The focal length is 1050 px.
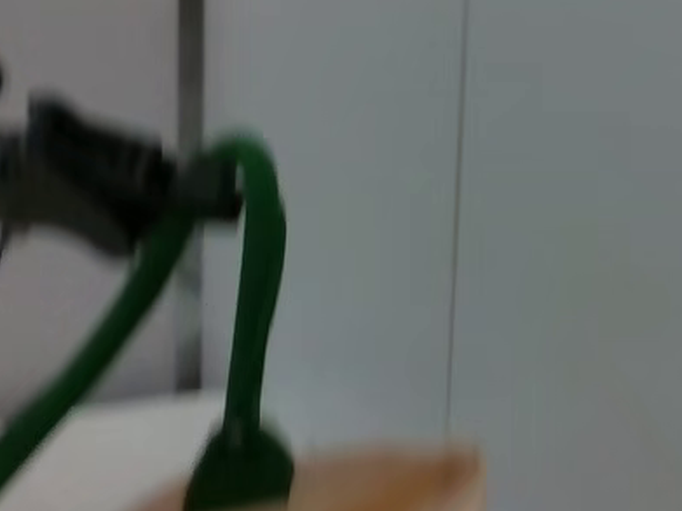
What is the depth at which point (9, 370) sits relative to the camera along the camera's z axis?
35.27 inches

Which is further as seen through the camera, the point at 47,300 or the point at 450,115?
the point at 47,300

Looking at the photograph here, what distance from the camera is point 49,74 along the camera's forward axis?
2.935ft

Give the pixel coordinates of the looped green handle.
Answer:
(252, 309)

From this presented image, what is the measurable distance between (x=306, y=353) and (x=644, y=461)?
353mm

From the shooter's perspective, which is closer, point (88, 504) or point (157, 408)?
point (88, 504)

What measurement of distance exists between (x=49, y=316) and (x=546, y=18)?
1.733 ft

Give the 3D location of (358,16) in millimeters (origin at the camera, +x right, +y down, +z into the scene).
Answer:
(12, -164, 719)

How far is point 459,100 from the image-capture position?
0.630 meters

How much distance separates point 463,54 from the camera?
0.624 meters

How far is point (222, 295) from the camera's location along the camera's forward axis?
3.114ft

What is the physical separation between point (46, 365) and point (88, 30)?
28.6cm

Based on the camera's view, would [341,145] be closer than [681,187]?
No

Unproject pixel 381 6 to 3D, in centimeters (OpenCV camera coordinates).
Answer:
(2.6, -16.5, 69.2)

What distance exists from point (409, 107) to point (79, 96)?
0.358 meters

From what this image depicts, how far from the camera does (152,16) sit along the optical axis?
36.93 inches

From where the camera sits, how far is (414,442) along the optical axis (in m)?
0.713

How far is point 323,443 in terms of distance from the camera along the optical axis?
0.822 meters
